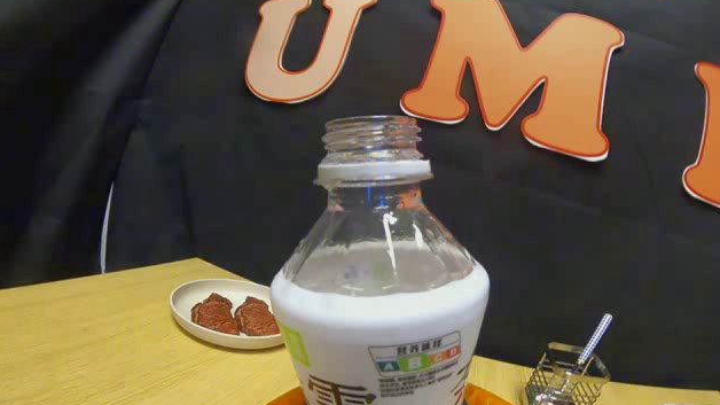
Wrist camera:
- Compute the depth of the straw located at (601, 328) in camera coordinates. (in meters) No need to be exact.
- 0.36 meters
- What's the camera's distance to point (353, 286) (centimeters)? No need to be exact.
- 8 centimeters
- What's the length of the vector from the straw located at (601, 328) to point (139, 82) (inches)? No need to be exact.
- 46 inches
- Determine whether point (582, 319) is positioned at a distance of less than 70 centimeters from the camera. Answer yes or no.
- Yes
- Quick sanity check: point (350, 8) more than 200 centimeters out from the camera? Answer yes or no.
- No
